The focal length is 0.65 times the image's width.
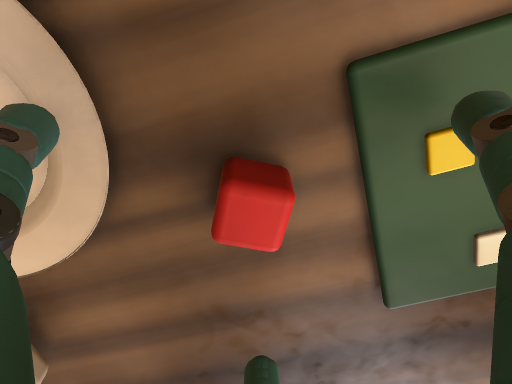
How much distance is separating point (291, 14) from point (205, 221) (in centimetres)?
12.4

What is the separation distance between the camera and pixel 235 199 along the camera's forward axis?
16.0cm

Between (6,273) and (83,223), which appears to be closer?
(6,273)

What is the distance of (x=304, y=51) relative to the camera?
0.165 m

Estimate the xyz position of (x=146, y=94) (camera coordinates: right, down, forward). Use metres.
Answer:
(-0.057, -0.050, 0.174)

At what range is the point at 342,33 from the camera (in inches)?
6.37

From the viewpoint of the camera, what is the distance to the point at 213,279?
231mm

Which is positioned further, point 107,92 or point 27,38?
point 107,92

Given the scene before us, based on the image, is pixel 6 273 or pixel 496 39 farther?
pixel 496 39

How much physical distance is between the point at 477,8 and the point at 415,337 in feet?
0.735

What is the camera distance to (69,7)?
15.6 cm

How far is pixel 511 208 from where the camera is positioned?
8.3 centimetres

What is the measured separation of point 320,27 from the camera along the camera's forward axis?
0.160 meters

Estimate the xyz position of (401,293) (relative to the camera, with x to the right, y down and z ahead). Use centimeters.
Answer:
(9.8, 6.8, 22.6)

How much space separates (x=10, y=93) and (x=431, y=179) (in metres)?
0.225

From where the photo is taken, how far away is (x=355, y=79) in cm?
16.2

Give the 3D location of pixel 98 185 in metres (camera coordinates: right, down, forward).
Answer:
(-0.084, -0.003, 0.180)

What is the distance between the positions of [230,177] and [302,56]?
0.070 meters

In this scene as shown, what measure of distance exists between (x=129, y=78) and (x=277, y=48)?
7.6 cm

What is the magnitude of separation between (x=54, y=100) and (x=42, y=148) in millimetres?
47

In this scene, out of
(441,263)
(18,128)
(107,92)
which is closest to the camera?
(18,128)

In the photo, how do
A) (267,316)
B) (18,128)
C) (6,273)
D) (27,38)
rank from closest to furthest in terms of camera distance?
(6,273) < (18,128) < (27,38) < (267,316)

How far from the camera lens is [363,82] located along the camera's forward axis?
16.3 centimetres
